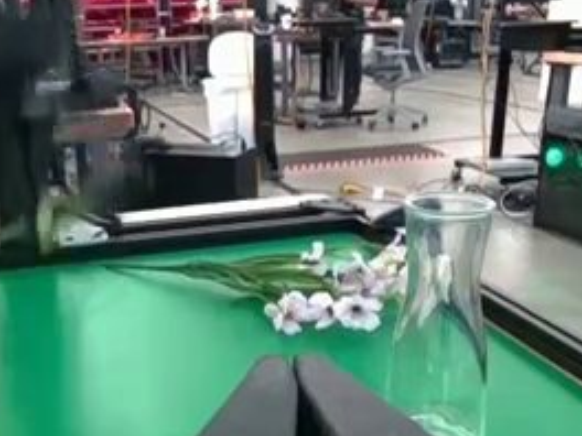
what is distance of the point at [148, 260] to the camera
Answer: approximately 81.1 cm
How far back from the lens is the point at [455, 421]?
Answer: approximately 41.8 cm
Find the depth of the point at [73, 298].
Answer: approximately 69.5 cm
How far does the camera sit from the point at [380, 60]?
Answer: approximately 560.2 cm
